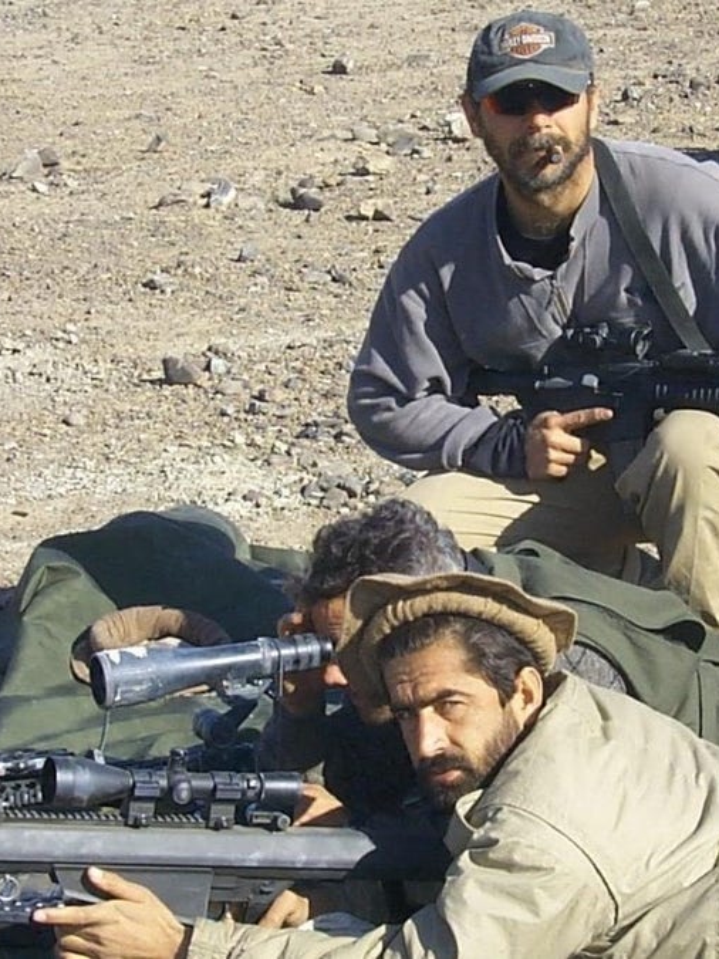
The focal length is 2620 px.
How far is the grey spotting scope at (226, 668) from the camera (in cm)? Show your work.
Opposite edges: (89, 675), (332, 657)
Physical span ~ 37.2 cm
Span in pixels = sqrt((332 - 89)**2 + (675 - 657)**2) = 244 px
Depth = focal length * physical span / span in pixels = 2620 * 37.2 / 244 = 399.4 cm
